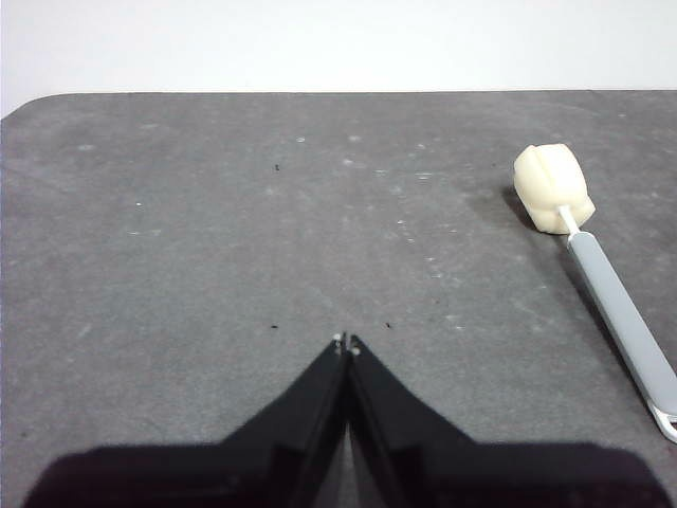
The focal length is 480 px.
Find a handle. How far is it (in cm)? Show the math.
Position in the image: (654, 376)
Opposite edges: (616, 342), (647, 326)
Apparent size = sqrt((647 - 616)^2 + (342 - 326)^2) = 35 px
Real size: about 2.1 cm
Depth = focal length * real size / apparent size = 480 * 2.1 / 35 = 28.8 cm
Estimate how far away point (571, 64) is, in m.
0.76
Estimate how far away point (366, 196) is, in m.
0.46
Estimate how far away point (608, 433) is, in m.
0.24
